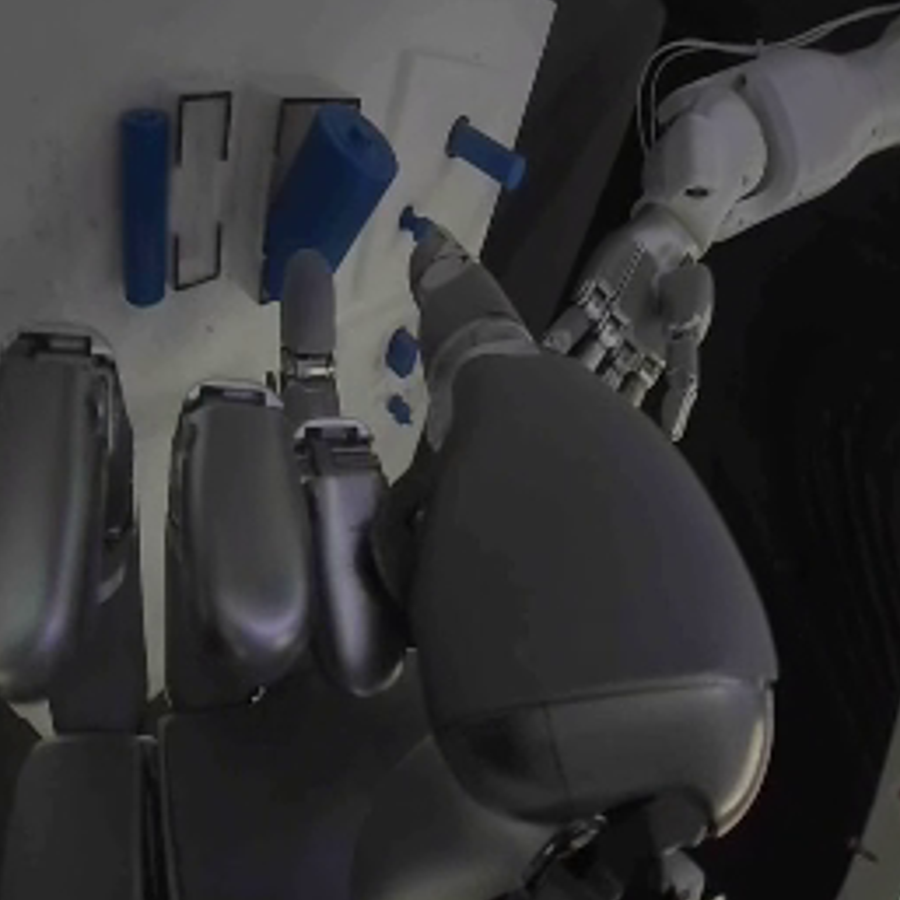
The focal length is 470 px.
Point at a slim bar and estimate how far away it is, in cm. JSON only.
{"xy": [138, 201], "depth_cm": 12.7}
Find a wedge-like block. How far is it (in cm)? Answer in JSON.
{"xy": [323, 187], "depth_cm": 16.1}
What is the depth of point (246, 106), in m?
0.154
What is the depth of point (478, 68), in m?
0.256
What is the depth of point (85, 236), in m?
0.129
